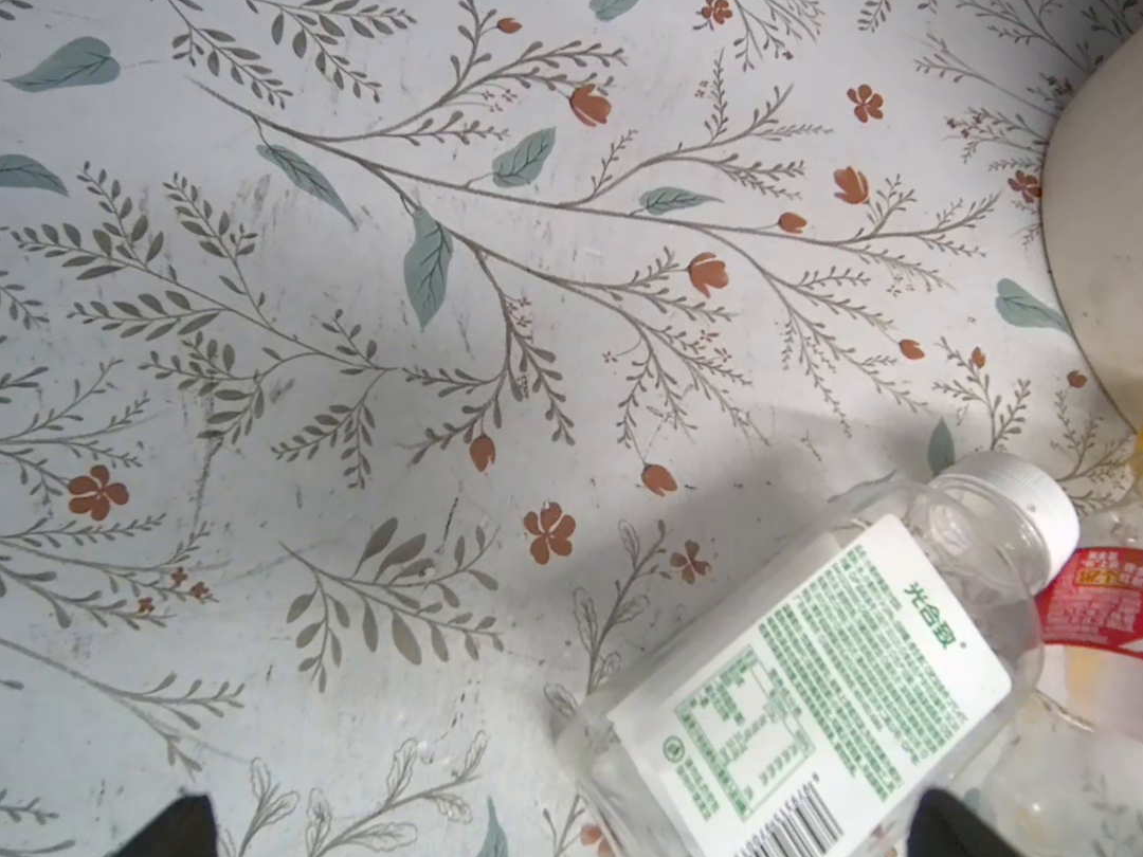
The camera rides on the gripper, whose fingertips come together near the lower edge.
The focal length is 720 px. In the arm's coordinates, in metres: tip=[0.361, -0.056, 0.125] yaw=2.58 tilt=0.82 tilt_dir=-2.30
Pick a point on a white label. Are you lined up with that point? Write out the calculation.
White label: at (786, 742)
Spot straight below the gripper: (484, 766)
Gap right in the picture ≈ 0.070 m
Gap up in the picture ≈ 0.006 m
Picture right, in the arm's axes = (cos(yaw), sin(yaw)) = (cos(2.58), sin(2.58)) = (-0.846, 0.533)
Picture up, in the arm's axes = (-sin(yaw), cos(yaw)) = (-0.533, -0.846)
Move = gap right × picture right + gap up × picture up = 0.070 × (-0.846, 0.533) + 0.006 × (-0.533, -0.846) = (-0.062, 0.032) m
Goal = tip + move = (0.361, -0.056) + (-0.062, 0.032) = (0.299, -0.024) m
Distance to move = √((-0.062)² + 0.032²) = 0.070 m
Lined up (within 0.02 m)? 0.070 ≥ 0.02, so no
